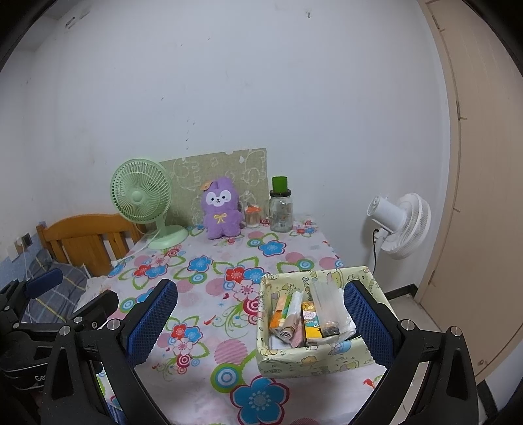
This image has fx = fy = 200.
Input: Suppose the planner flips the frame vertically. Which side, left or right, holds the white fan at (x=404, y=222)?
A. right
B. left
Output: A
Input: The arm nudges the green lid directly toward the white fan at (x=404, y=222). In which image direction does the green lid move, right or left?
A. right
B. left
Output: A
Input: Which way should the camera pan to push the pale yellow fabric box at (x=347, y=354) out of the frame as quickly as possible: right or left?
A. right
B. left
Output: B
